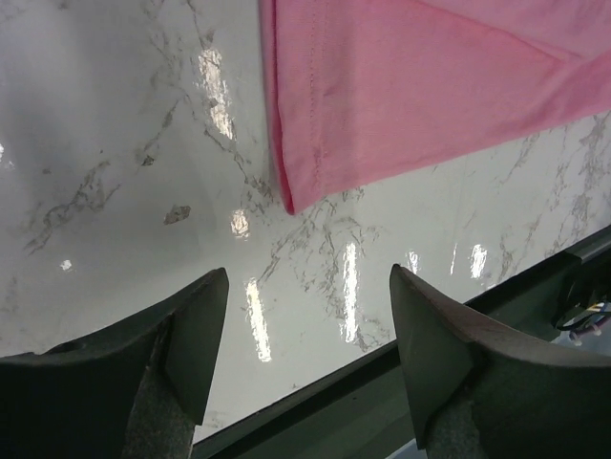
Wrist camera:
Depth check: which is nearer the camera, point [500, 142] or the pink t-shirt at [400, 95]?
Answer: the pink t-shirt at [400, 95]
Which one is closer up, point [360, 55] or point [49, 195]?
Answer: point [49, 195]
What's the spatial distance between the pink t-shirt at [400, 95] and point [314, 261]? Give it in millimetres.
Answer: 92 millimeters
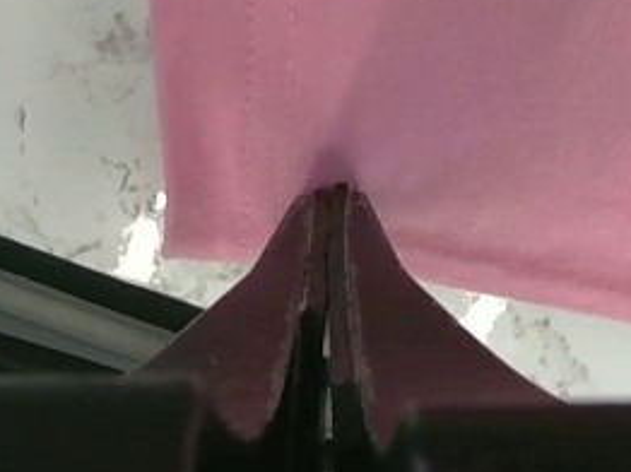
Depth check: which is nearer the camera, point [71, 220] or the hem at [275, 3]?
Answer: the hem at [275, 3]
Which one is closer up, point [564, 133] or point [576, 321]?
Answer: point [564, 133]
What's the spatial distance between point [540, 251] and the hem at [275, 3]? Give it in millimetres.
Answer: 57 millimeters
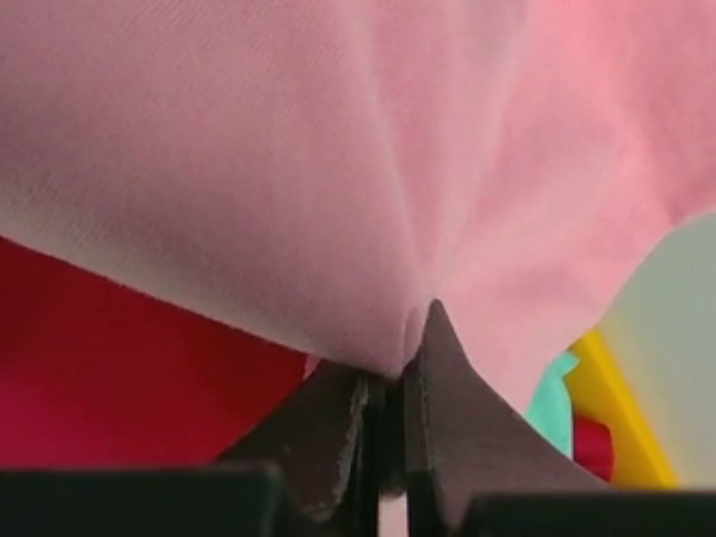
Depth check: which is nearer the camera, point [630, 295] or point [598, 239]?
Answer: point [598, 239]
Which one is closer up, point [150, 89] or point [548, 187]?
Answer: point [150, 89]
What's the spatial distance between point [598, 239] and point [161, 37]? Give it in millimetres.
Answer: 152 millimeters
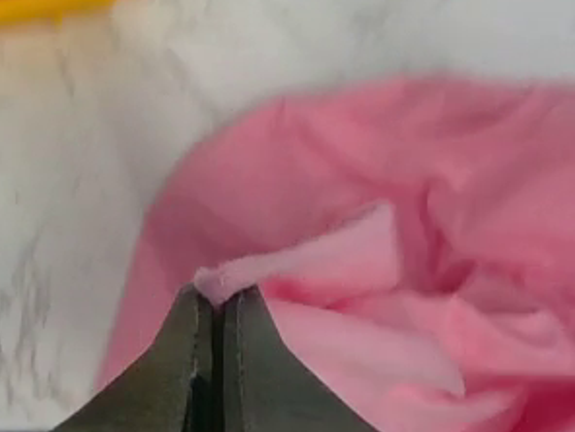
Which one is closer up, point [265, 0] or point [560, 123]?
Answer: point [560, 123]
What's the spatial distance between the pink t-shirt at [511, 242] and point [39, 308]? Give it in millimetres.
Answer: 298 millimeters
